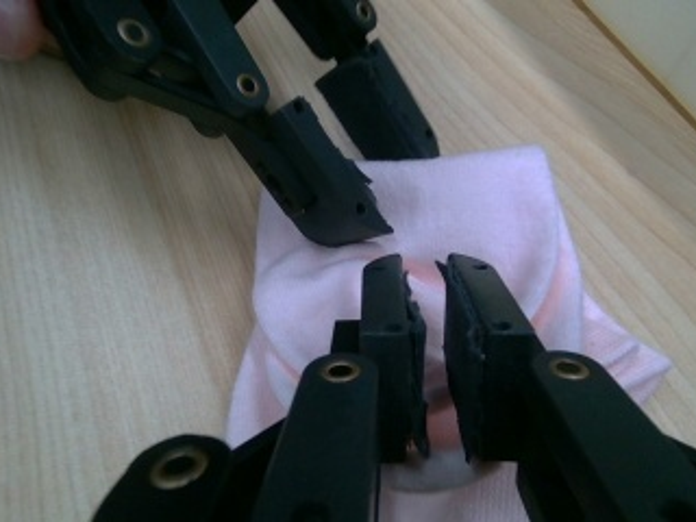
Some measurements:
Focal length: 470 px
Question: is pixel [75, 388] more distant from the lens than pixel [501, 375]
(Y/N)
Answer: Y

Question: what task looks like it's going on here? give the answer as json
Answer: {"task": "folding or handling a piece of fabric with two grippers"}

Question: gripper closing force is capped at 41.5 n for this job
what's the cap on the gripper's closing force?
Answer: the closing force is capped at 41.5 n.

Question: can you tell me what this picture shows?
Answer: two black robotic grippers are working on a folded light pink piece of fabric on a wood-grain surface.

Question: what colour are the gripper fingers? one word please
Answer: black

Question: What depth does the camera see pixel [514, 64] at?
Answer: approximately 18.4 cm

